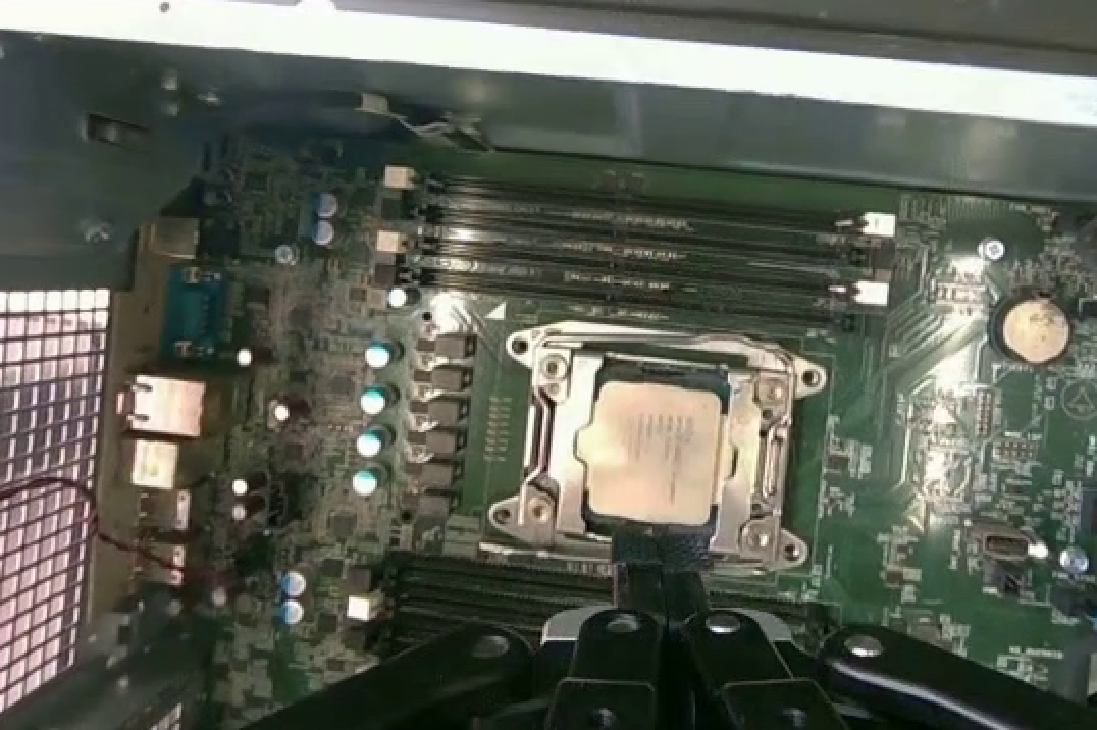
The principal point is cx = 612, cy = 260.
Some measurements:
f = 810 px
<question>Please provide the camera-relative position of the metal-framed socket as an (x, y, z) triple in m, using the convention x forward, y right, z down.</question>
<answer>(0.262, -0.025, 0.067)</answer>
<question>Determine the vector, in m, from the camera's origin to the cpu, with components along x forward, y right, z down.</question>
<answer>(0.257, 0.013, 0.059)</answer>
